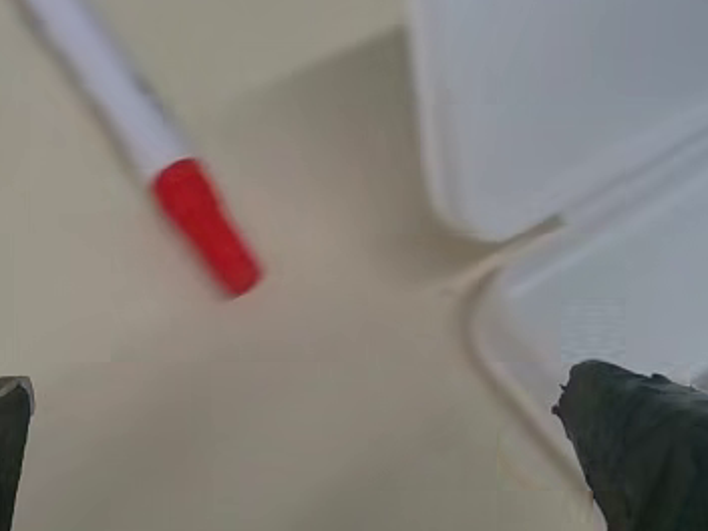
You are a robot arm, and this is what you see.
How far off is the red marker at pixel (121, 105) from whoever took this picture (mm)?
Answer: 203 mm
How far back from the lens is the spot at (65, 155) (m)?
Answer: 0.200 m
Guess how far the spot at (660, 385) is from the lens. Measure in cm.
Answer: 9.3 cm
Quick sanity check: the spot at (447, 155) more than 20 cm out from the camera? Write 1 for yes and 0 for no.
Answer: 0
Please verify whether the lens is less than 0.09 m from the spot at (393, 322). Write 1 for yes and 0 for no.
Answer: 0
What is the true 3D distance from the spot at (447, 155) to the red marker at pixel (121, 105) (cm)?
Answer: 8.7 cm
